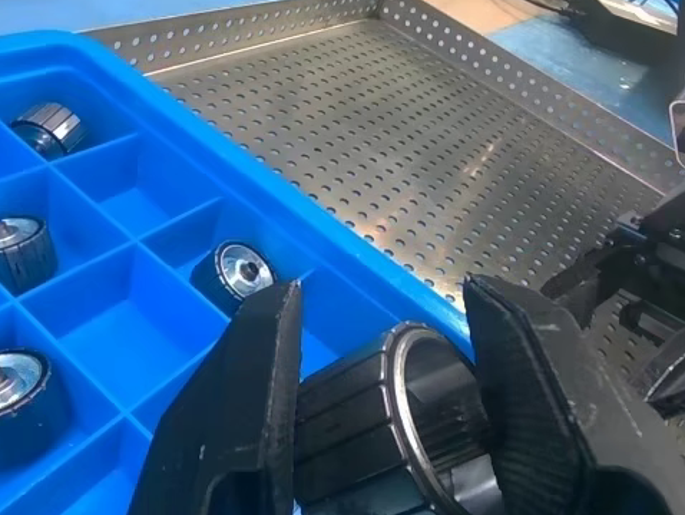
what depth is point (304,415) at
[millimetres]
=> Depth: 88 millimetres.
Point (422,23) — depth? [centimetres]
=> 60.9 centimetres from the camera.
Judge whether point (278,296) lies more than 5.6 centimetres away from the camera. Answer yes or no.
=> Yes
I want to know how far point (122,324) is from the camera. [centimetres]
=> I'd estimate 23.5 centimetres.
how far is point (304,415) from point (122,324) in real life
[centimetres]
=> Around 17.1 centimetres, point to point.
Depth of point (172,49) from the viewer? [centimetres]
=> The camera is 40.6 centimetres from point (172,49).
